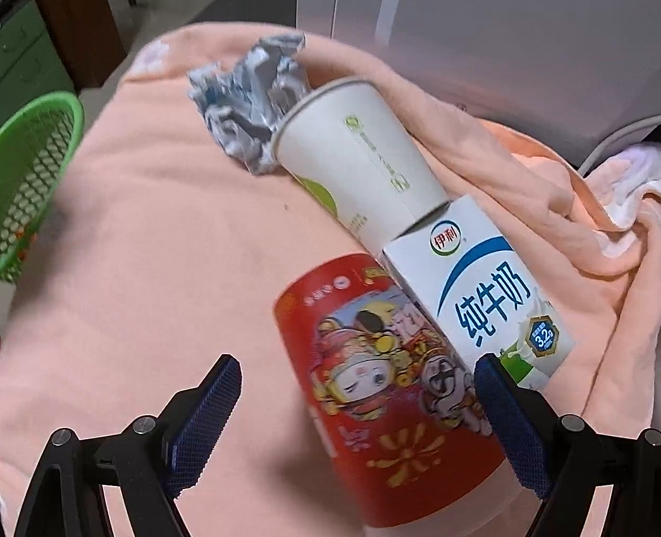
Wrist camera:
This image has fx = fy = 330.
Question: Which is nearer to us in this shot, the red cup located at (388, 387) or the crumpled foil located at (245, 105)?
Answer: red cup

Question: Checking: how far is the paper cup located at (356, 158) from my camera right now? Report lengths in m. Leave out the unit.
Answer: 0.147

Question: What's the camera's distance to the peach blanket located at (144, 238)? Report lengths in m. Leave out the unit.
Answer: 0.181

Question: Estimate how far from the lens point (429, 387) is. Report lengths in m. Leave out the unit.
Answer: 0.101

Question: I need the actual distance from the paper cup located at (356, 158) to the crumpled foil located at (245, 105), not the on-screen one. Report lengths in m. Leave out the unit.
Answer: 0.082

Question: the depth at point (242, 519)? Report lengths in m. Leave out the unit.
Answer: 0.134

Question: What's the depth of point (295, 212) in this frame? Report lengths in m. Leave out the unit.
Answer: 0.193

